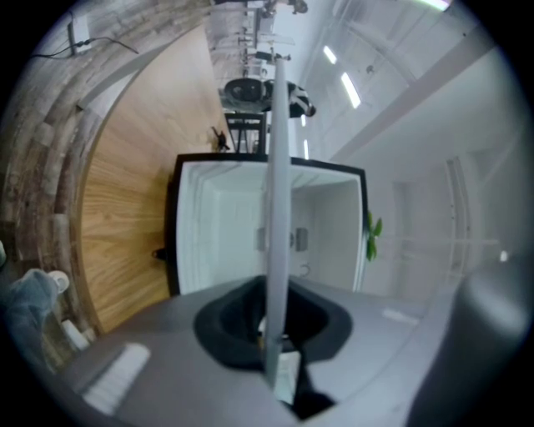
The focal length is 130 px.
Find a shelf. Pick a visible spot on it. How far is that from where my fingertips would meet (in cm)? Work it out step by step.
Where the fingertips would meet: pixel (276, 270), depth: about 11.0 cm
Shelf: pixel (276, 166), depth: about 7.6 cm
Ahead = object depth - fingertip depth = 7.6 - 11.0 = -3.4 cm
Right of the fingertips: about -0.3 cm
Down from the fingertips: about -8.2 cm
Straight-line distance = sqrt(ahead^2 + right^2 + down^2) = sqrt((-3.4)^2 + (-0.3)^2 + (-8.2)^2) = 8.9 cm
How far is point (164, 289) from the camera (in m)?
0.20
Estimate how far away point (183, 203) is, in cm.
23.3
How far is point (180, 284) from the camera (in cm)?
21.4
